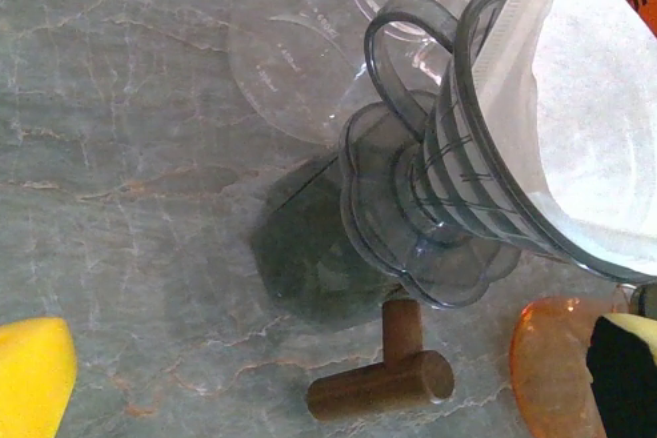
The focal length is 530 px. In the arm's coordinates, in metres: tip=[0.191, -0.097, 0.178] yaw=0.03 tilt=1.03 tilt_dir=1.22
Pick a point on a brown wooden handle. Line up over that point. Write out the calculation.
Brown wooden handle: pixel (413, 376)
Going straight down, the gripper lands at: (129, 386)
Offset right in the picture ≈ 0.084 m
Offset up in the picture ≈ 0.001 m
Picture right, in the arm's axes = (cos(yaw), sin(yaw)) = (cos(0.03), sin(0.03)) = (1.000, 0.030)
Picture up, in the arm's axes = (-sin(yaw), cos(yaw)) = (-0.030, 1.000)
Move = offset right × picture right + offset up × picture up = 0.084 × (1.000, 0.030) + 0.001 × (-0.030, 1.000) = (0.084, 0.004) m
Goal = tip + move = (0.191, -0.097) + (0.084, 0.004) = (0.275, -0.093) m
Length of the move = √(0.084² + 0.004²) = 0.084 m
Lined up already (within 0.02 m)? 0.084 ≥ 0.02, so no
